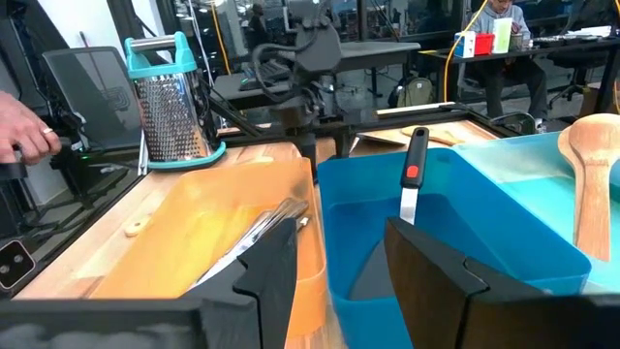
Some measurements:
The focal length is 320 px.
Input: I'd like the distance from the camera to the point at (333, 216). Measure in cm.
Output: roughly 43.1 centimeters
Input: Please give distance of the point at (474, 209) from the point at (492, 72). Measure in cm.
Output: roughly 239.1 centimeters
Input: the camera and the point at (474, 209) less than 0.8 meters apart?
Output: yes
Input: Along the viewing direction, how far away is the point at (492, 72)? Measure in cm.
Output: roughly 231.3 centimeters
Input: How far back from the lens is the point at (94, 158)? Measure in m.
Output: roughly 0.807 meters
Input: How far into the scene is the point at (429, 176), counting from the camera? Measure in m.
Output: roughly 0.449 meters
